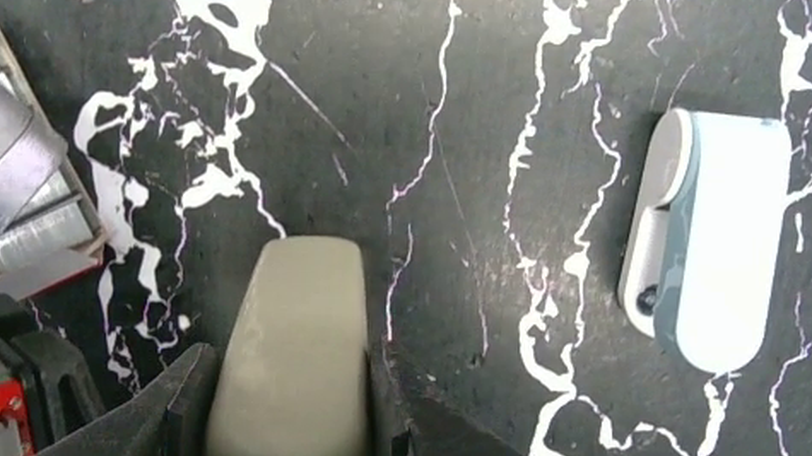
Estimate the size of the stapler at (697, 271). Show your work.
Physical span ≈ 6.2 cm
Edge pixels: (683, 357), (724, 115)
Span in pixels = √((724 - 683)² + (357 - 115)²) = 245 px
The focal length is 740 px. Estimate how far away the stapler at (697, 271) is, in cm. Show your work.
Distance from the camera = focal length · physical span / span in pixels = 740 · 6.2 / 245 = 18.7 cm
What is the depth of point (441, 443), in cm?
9.1
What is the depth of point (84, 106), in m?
0.221
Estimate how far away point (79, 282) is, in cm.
23.7
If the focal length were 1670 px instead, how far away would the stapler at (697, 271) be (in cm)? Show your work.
Distance from the camera = focal length · physical span / span in pixels = 1670 · 6.2 / 245 = 42.3 cm
